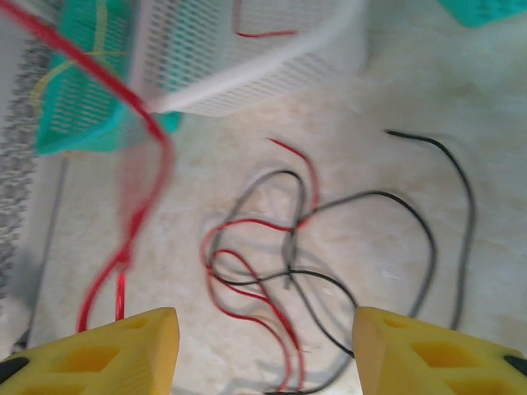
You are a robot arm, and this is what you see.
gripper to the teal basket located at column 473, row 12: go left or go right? right
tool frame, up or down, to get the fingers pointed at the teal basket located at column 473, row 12 up
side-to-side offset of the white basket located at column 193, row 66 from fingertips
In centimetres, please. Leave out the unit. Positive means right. -8.6
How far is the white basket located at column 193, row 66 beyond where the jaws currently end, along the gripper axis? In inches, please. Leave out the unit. 14.2
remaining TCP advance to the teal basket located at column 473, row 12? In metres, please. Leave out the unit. 0.188
